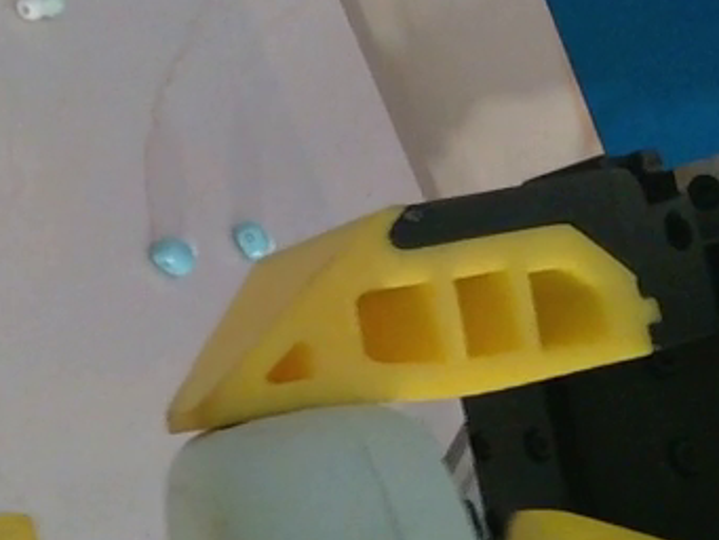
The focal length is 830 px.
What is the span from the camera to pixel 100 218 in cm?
36.1

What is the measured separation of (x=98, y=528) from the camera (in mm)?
318

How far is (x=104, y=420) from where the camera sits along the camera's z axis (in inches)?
13.15

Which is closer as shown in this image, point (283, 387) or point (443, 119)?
point (283, 387)

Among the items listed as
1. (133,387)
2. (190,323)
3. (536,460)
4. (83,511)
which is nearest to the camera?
(536,460)

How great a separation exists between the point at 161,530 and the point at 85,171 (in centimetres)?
16.0

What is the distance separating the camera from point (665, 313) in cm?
11.9

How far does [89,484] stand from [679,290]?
0.26 m

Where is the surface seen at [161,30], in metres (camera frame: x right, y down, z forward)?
(-0.107, -0.129, 0.434)

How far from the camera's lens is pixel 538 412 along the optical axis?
15.8cm

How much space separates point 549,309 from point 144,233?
294mm

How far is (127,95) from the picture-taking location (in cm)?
39.7

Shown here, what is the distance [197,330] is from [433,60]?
39.5cm

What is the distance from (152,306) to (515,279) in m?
0.29

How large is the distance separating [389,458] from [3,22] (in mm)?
317

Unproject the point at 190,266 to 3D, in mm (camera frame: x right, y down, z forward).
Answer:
(-81, -2, 394)

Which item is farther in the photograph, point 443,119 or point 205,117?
point 443,119

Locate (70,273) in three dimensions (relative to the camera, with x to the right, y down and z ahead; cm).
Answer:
(-12.2, 0.1, 33.8)

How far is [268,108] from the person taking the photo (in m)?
0.51

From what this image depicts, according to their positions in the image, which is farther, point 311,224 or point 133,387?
point 311,224

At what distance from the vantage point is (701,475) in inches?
5.36

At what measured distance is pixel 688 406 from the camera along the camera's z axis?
13.7 cm

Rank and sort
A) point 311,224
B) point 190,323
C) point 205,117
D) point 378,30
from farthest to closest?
point 378,30, point 311,224, point 205,117, point 190,323
